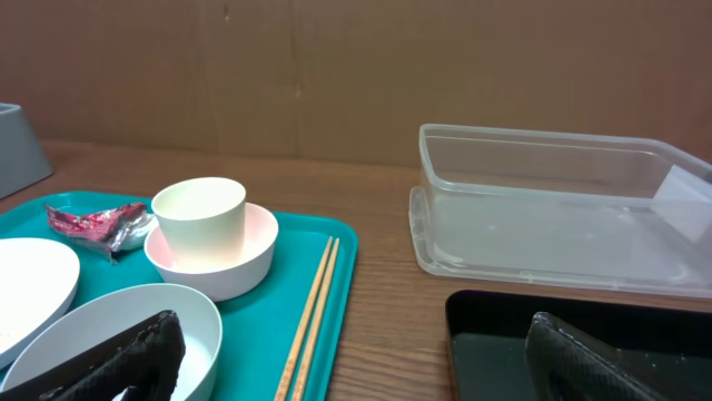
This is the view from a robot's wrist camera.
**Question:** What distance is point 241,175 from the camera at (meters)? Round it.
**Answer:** About 0.58 meters

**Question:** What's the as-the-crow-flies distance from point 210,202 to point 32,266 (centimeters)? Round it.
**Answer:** About 20 centimeters

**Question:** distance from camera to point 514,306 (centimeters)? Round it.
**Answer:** About 30 centimeters

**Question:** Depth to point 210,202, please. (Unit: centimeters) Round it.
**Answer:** About 33 centimeters

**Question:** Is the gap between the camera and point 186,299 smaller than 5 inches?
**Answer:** No

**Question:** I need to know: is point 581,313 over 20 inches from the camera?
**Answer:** No

